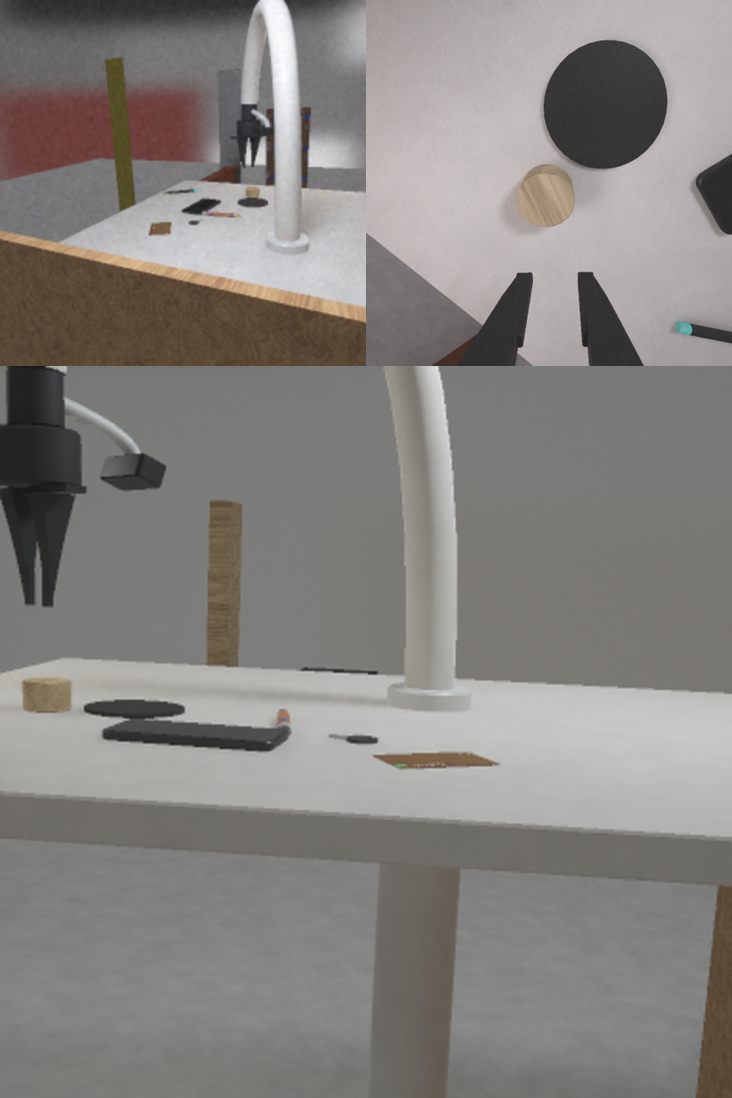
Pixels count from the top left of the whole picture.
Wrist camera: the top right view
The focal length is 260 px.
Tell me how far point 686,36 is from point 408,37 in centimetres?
19.6

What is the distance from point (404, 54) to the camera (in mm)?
194

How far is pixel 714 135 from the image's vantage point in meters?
0.203

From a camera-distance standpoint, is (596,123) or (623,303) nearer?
(596,123)

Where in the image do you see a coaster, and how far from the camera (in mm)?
(605, 104), 195 mm

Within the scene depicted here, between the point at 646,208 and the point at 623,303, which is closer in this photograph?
the point at 646,208

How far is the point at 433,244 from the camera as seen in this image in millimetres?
246

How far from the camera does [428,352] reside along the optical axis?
1289mm

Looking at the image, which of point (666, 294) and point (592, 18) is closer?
point (592, 18)

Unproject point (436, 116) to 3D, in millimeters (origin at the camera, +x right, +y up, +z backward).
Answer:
(-85, 51, -207)

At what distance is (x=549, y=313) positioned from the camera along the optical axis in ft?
0.883

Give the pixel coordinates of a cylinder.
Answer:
(546, 196)

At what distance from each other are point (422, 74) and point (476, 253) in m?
0.154

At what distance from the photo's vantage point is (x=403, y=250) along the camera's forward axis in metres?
0.249

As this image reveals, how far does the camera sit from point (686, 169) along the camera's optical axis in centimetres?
21.3

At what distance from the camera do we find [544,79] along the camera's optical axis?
0.195m

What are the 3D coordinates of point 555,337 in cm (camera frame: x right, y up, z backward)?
(0.8, -16.5, -28.0)

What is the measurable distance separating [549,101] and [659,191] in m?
0.119

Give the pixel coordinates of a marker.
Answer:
(726,336)
